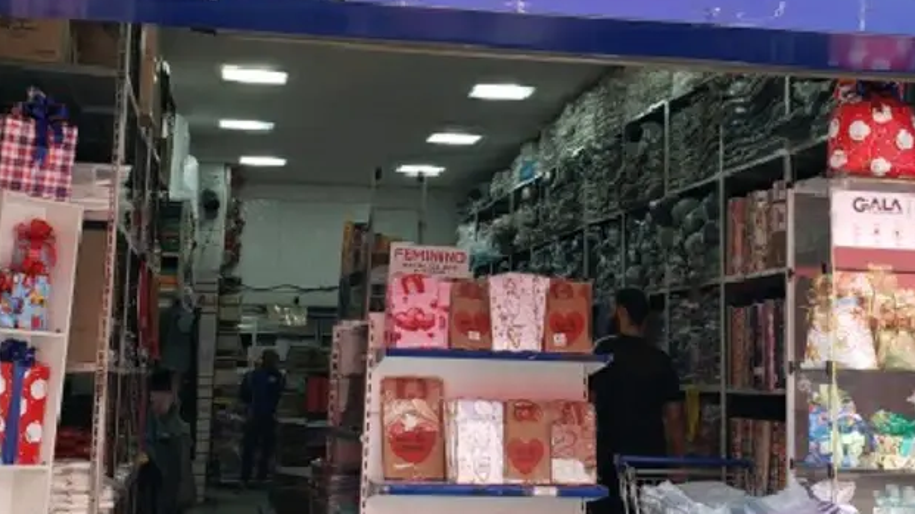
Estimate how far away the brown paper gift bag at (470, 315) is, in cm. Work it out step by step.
Endpoints: (468, 279), (470, 351)
Real size: about 27.4 cm
Apparent size = sqrt((470 - 468)^2 + (351 - 279)^2) = 72 px
Focal length: about 1280 px
Depth = focal length * real size / apparent size = 1280 * 27.4 / 72 = 487.1 cm
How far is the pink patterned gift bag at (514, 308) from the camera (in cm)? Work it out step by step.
Endpoints: (518, 273), (518, 353)
Real size: about 33.1 cm
Apparent size = 353 - 273 = 80 px
Depth = focal length * real size / apparent size = 1280 * 33.1 / 80 = 529.6 cm
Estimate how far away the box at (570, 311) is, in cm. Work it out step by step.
Endpoints: (570, 279), (567, 354)
Real size: about 30.9 cm
Apparent size = sqrt((570 - 567)^2 + (354 - 279)^2) = 75 px
Depth = focal length * real size / apparent size = 1280 * 30.9 / 75 = 527.4 cm
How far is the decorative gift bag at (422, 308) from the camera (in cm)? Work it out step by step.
Endpoints: (418, 274), (418, 351)
Real size: about 28.7 cm
Apparent size = 351 - 274 = 77 px
Depth = focal length * real size / apparent size = 1280 * 28.7 / 77 = 477.1 cm
